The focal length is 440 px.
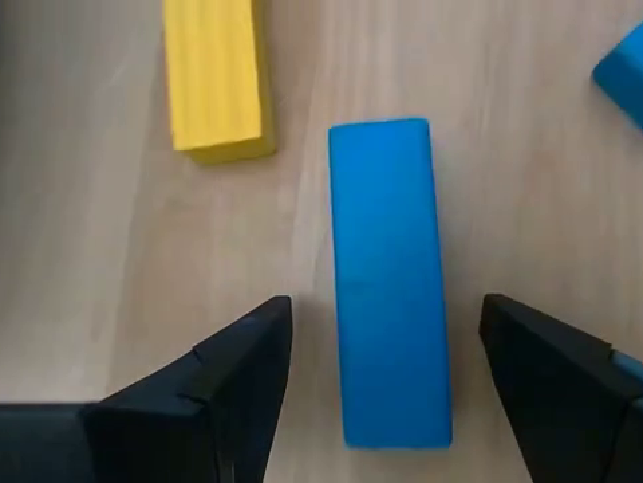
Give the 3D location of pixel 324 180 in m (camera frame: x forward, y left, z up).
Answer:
(0.116, -0.001, 0.016)

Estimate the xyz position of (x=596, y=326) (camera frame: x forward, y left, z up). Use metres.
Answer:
(0.100, -0.066, -0.020)

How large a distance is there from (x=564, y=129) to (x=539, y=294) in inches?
1.65

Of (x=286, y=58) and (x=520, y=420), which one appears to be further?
(x=286, y=58)

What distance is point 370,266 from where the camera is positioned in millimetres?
97

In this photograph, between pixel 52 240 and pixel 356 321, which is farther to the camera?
pixel 52 240

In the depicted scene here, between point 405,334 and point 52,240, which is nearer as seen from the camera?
point 405,334

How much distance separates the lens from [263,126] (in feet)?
0.357

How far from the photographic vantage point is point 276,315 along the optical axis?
0.092 meters

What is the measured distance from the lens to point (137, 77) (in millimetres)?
129

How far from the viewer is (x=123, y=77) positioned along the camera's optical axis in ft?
0.425

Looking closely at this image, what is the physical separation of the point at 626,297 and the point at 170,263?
11.6 cm

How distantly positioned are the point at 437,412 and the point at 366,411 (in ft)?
0.050

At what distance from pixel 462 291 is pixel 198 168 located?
0.256 feet

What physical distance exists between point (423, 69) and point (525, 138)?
0.032 m

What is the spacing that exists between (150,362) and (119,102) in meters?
0.075

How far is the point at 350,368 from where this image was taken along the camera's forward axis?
96mm

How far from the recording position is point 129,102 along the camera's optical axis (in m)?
0.128

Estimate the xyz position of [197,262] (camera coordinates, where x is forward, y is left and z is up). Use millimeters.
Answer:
(120, 33, -6)

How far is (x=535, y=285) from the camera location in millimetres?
103

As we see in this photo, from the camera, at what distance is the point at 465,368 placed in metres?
0.105

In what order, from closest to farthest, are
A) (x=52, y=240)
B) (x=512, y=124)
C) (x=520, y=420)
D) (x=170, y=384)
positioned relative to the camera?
(x=170, y=384) < (x=520, y=420) < (x=512, y=124) < (x=52, y=240)

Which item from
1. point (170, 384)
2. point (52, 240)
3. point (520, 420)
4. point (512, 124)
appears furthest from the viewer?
point (52, 240)
